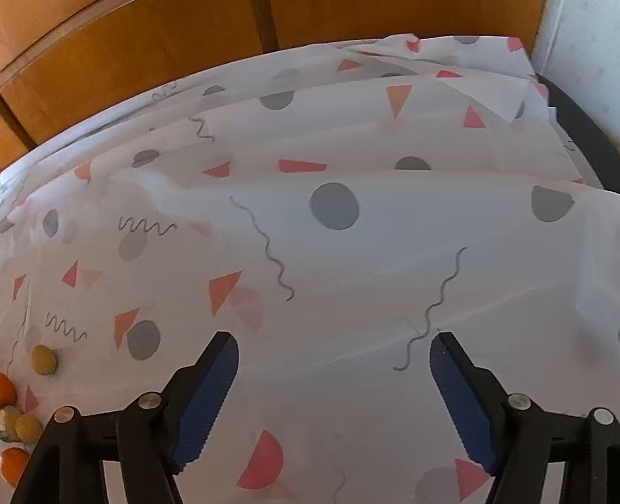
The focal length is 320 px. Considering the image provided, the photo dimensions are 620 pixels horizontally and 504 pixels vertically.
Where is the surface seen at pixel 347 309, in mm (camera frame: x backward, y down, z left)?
(-188, 34, -22)

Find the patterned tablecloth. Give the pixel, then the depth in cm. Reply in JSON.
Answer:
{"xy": [340, 208], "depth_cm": 19.4}

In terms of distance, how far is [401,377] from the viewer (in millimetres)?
164

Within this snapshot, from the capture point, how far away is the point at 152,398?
0.071 meters

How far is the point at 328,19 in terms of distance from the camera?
29.0 centimetres

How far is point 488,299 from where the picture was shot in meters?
0.173

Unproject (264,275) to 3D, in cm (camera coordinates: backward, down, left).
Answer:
(-20.9, 1.5, 3.0)

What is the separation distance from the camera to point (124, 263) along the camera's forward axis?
23.3 centimetres

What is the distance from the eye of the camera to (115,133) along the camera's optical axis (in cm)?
30.0

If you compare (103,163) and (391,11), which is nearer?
(103,163)

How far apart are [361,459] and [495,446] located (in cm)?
11.2

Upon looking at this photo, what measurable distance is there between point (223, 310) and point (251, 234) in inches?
2.24

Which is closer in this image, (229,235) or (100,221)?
(229,235)

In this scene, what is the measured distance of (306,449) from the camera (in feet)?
0.500

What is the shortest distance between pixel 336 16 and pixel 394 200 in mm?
256

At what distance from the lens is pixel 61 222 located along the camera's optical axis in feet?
0.864

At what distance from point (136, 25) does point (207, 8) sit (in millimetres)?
83

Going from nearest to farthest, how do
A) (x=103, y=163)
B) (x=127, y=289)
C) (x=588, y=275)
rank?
(x=588, y=275)
(x=127, y=289)
(x=103, y=163)
